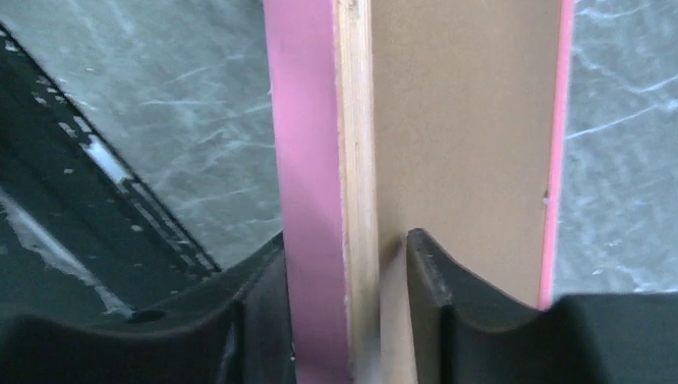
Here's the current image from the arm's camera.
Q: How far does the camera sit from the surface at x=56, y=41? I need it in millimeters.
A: Approximately 270 mm.
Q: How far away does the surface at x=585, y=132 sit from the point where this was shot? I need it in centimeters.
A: The camera is 39.6 cm from the surface at x=585, y=132.
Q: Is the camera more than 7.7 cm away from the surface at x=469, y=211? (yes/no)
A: yes
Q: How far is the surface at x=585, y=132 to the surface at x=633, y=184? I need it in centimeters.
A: Roughly 9.2 cm in a straight line.
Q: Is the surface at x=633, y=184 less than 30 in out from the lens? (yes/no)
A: yes
